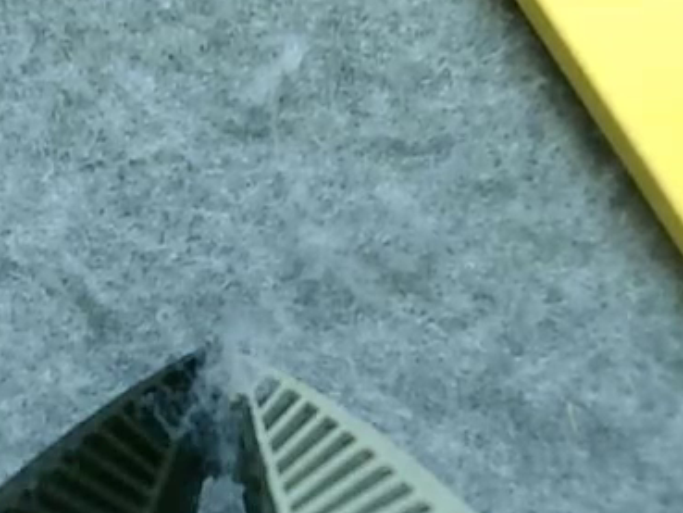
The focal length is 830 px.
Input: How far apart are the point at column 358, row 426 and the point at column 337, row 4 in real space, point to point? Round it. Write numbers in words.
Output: seven centimetres
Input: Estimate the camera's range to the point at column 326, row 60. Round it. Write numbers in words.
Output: fourteen centimetres
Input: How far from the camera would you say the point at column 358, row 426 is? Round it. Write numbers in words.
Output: eleven centimetres
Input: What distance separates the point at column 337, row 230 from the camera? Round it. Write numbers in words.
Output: fourteen centimetres
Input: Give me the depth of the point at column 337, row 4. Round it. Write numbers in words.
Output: fourteen centimetres
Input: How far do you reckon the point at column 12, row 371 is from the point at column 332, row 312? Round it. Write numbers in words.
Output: six centimetres
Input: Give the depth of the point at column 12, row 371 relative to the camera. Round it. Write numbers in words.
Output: fourteen centimetres
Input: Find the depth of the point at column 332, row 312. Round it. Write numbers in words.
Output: fourteen centimetres
